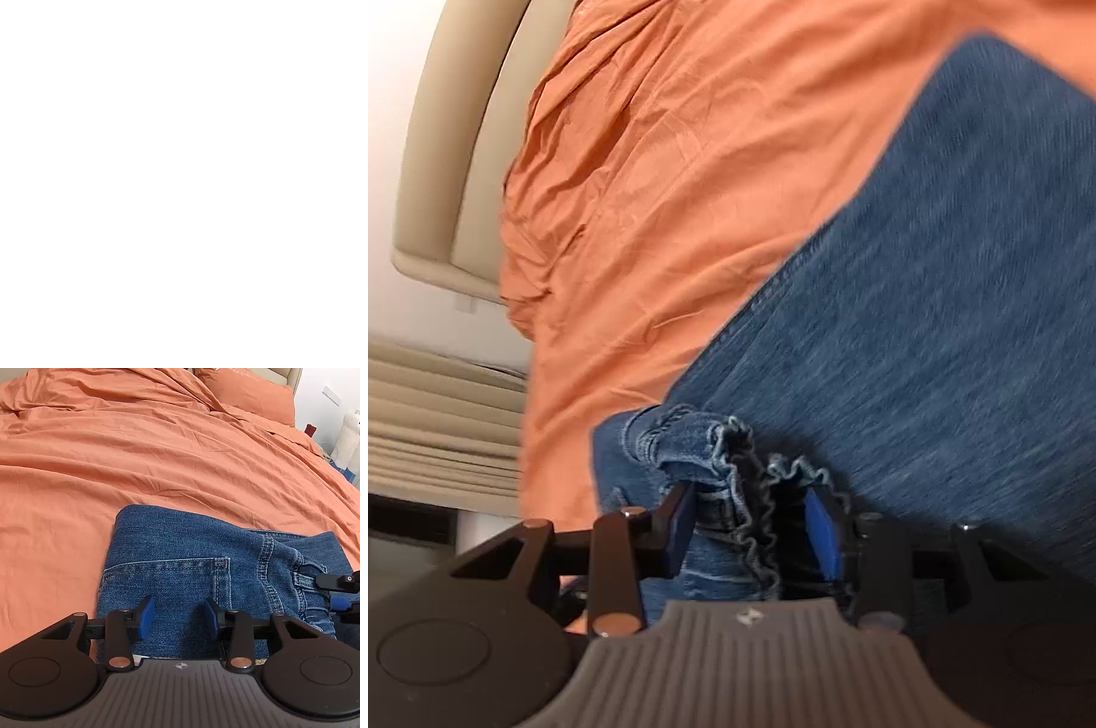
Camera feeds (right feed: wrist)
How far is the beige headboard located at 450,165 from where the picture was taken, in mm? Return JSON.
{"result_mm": 1048}
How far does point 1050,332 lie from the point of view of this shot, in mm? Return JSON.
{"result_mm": 118}
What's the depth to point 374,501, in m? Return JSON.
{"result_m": 1.374}
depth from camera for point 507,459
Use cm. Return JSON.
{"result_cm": 149.1}
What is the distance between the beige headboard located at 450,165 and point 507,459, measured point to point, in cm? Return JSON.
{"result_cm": 104.0}
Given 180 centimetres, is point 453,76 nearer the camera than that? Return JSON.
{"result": true}
